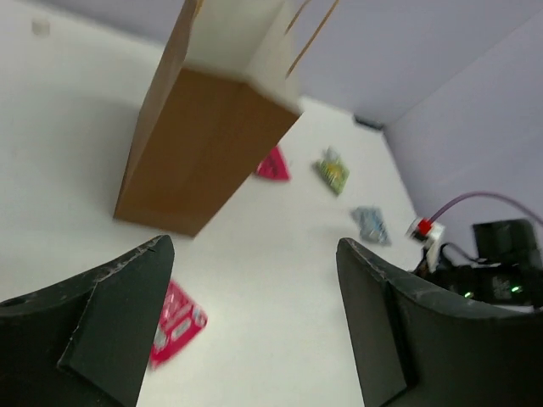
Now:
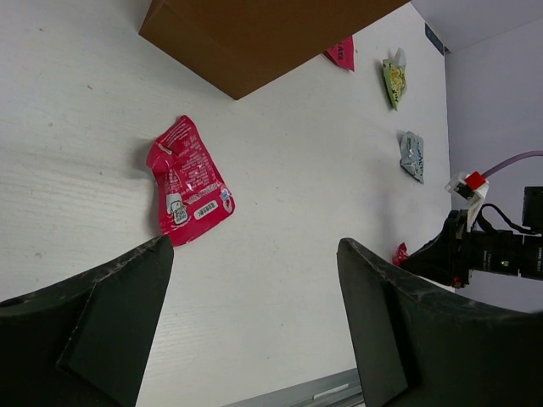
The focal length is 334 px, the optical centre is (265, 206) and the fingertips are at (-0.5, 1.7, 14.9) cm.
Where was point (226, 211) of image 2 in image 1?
[199, 324]
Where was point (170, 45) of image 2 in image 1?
[135, 216]
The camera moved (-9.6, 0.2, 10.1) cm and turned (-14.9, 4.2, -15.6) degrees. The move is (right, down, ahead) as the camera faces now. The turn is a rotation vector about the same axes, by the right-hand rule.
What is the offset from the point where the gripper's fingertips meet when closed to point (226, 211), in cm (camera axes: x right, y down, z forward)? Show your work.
In image 1: (199, 324)
Lens distortion: small
With the camera's turn undone = (199, 324) rotated by (14.9, -4.2, 15.6) degrees = (160, 211)
Shift in x = 160 - 226 = -66 px
Pixels from centre = 160 - 265 = -105 px
Depth = (focal length * move right - pixels from centre * move ahead) / shift = (334 * (-9.6) - (-105) * 10.1) / (-66) = (-3206.4 - (-1060.5)) / (-66) = -2145.9 / (-66) = 32.5 cm
Right of the camera = (x - centre x) * depth / focal length = (226 - 265) * 32.5 / 334 = -3.8 cm
Down from the camera = (y - centre y) * depth / focal length = (211 - 206) * 32.5 / 334 = 0.5 cm
From the fingertips = (right, down, depth) - fingertips = (-3.8, 0.5, 32.5) - (-0.5, 1.7, 14.9) = (-3.3, -1.2, 17.6) cm
Between the fingers? no
